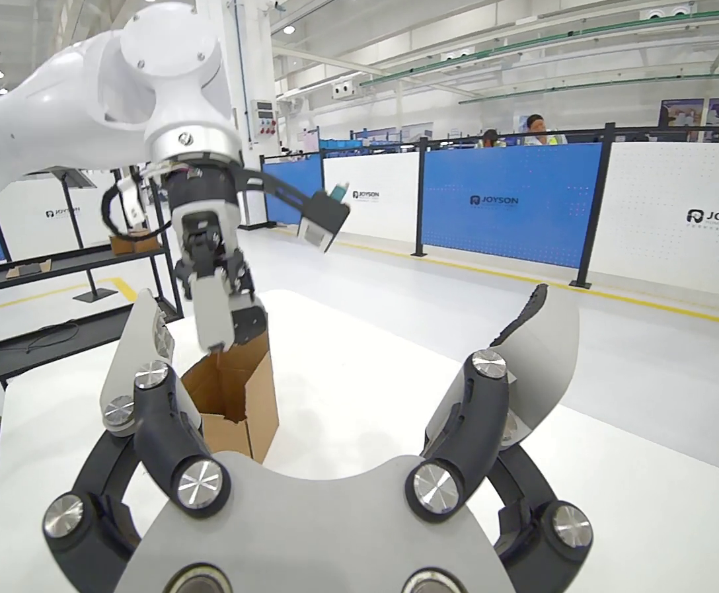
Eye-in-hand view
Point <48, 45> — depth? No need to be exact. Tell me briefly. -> 417 centimeters.
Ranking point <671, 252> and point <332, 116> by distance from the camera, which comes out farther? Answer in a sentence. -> It would be point <332, 116>.
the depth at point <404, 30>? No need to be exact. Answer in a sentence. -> Its depth is about 478 centimeters.
